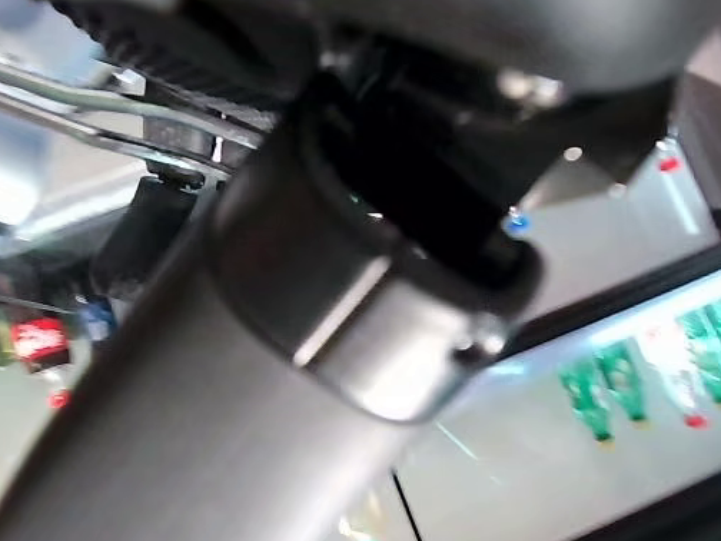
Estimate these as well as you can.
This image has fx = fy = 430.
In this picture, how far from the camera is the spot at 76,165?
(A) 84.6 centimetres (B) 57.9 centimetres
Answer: (B) 57.9 centimetres
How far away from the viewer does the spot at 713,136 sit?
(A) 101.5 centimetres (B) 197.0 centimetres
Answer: (A) 101.5 centimetres
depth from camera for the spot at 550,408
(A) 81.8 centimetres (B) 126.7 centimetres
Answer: (A) 81.8 centimetres
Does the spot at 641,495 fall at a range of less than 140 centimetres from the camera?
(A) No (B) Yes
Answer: (B) Yes
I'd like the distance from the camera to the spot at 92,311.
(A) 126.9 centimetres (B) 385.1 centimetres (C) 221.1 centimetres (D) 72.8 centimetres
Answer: (D) 72.8 centimetres
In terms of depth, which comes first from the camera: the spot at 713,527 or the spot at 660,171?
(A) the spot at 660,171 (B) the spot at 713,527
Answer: (B) the spot at 713,527
